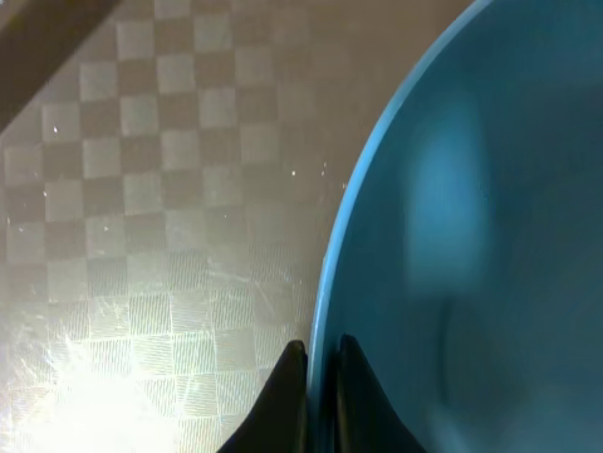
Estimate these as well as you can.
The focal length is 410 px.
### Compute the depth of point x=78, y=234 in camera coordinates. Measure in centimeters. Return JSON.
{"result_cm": 12.7}

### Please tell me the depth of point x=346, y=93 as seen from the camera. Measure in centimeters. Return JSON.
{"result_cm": 12.8}

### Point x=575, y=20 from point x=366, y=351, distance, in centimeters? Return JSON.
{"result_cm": 11.5}

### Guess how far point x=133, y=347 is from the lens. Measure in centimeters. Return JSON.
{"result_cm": 12.4}

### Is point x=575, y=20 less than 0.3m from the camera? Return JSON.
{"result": true}

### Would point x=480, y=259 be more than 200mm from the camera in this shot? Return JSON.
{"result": false}

